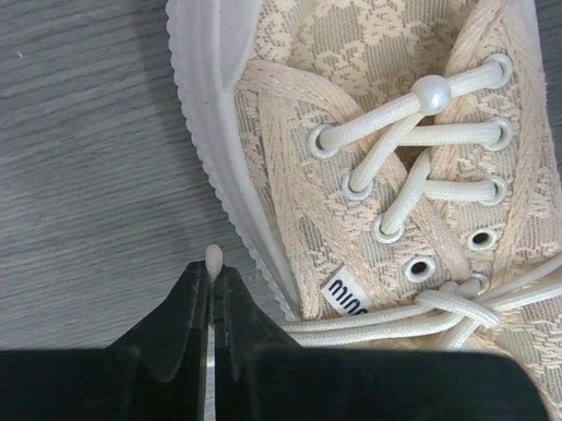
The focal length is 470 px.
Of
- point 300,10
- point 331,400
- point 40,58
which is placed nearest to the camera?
point 331,400

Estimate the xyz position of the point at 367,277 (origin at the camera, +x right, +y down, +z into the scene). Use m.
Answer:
(0.023, 0.018, 0.131)

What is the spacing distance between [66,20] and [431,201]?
0.123 metres

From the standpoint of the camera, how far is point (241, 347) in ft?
0.273

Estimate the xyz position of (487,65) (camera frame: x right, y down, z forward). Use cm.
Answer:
(5.1, -3.6, 12.6)

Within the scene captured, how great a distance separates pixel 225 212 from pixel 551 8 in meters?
0.136

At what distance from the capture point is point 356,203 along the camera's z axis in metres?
0.127

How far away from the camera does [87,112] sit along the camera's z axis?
0.506 feet

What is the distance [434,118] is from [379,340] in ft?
0.207

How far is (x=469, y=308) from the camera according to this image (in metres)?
0.125

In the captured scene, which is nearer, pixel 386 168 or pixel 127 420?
pixel 127 420

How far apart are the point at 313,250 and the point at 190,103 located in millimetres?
57

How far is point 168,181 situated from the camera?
0.550 ft

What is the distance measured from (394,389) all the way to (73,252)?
0.158 metres

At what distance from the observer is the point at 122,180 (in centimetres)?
16.4

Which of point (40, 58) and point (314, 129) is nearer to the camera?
point (314, 129)

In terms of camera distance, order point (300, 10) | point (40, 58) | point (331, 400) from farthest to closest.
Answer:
point (40, 58) > point (300, 10) > point (331, 400)

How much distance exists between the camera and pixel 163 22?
15.2 centimetres

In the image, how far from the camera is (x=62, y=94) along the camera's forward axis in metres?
0.151

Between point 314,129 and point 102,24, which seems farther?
point 102,24

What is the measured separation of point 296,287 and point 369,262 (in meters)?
0.022

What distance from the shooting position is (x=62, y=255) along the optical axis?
0.546 ft

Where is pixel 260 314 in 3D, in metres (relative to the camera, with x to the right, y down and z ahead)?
(-0.005, 0.023, 0.103)
